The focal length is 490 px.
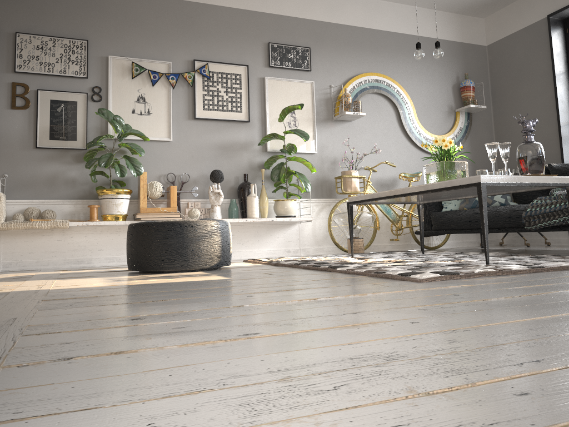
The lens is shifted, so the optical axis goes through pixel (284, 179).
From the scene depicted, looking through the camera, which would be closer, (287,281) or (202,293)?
(202,293)

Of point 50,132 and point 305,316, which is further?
point 50,132

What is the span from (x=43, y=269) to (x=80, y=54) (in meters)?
1.96

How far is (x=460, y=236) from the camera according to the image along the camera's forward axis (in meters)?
5.99

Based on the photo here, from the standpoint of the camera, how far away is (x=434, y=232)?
16.0 feet

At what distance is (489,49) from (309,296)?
5.82 m

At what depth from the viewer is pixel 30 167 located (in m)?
4.27

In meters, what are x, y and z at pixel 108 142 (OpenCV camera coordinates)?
(-1.63, -0.34, 4.55)

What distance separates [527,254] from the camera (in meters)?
3.57

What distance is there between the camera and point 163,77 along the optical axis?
479cm

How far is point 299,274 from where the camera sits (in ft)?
8.76

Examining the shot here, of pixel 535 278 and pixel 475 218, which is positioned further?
pixel 475 218

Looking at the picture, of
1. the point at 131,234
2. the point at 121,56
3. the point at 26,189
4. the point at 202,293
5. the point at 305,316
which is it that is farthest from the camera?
the point at 121,56

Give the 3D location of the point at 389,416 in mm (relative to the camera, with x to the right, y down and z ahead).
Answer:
(123, 276, 574)

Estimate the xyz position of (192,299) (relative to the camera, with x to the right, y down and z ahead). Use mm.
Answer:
(-325, 424, 1738)

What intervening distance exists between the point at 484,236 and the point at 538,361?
1.97 meters

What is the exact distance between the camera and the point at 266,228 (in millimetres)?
5038

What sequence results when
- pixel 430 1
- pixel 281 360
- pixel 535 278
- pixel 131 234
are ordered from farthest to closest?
pixel 430 1
pixel 131 234
pixel 535 278
pixel 281 360

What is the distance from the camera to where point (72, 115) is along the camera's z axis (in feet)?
14.5

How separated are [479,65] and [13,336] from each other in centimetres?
644

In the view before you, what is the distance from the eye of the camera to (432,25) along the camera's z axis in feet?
20.4

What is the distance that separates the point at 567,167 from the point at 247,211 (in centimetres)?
286

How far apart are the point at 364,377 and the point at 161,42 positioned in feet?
15.2
